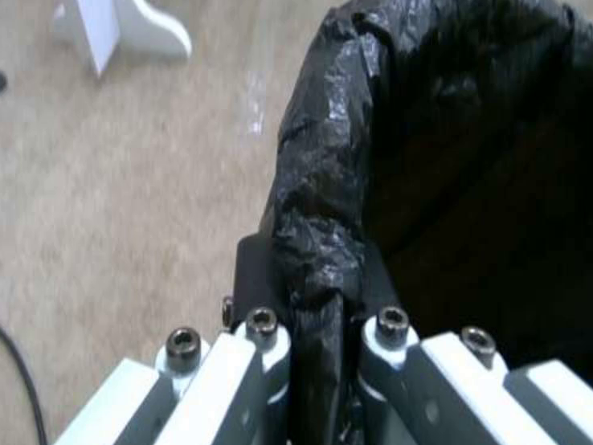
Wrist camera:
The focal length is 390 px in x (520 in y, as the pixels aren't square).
Prompt: When you look at this picture and think about how far things are from the camera, which would you say is nearer, the point at (182, 255) or the point at (66, 105)?
Response: In this photo, of the point at (182, 255) and the point at (66, 105), the one closer to the camera is the point at (182, 255).

Prompt: closest to cam between the point at (548, 174) and the point at (214, 185)?
Response: Comparing the point at (548, 174) with the point at (214, 185), the nearer to the camera is the point at (548, 174).

Prompt: Looking at this photo, is the point at (240, 410) or the point at (128, 297) farther from where the picture was taken?
Response: Ranking the point at (240, 410) and the point at (128, 297) by depth, the farther comes out as the point at (128, 297).

Prompt: Let me check the distance from the point at (240, 410) to the point at (66, 105).
Response: From the point at (240, 410) to the point at (66, 105) it is 0.719 metres.

Prompt: What's the distance from my viewpoint to the point at (145, 199)?
Response: Looking through the camera, the point at (145, 199) is about 0.564 metres away.

